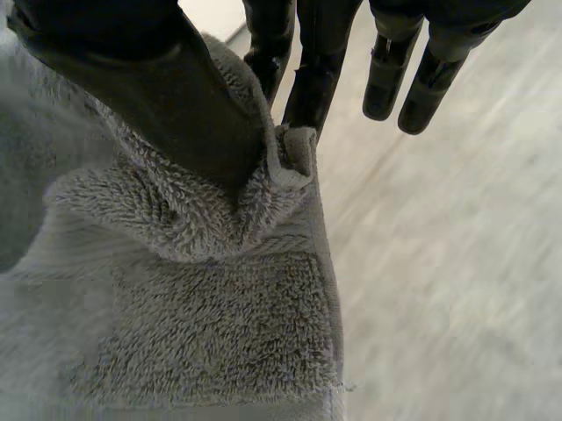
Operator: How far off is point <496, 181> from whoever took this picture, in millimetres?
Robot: 554 mm
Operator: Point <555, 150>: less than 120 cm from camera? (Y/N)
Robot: Y
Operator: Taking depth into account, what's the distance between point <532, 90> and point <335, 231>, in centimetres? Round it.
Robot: 42 cm
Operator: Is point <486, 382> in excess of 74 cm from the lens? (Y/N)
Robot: N
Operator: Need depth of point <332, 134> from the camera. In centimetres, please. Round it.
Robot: 69 cm
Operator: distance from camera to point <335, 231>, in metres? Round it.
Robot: 0.61 m
